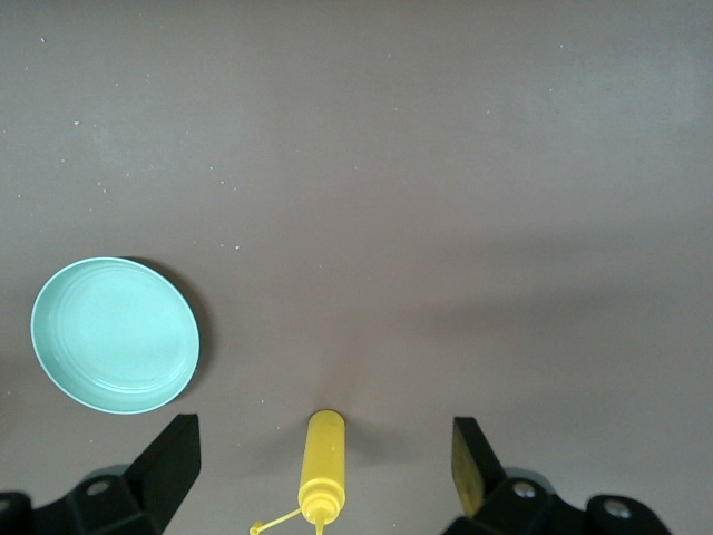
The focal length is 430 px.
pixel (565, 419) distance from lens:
56.6 centimetres
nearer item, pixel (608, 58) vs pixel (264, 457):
Pixel (608, 58)
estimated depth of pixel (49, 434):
56.9 centimetres
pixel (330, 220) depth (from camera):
50.7 centimetres
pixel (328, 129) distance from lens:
48.5 centimetres
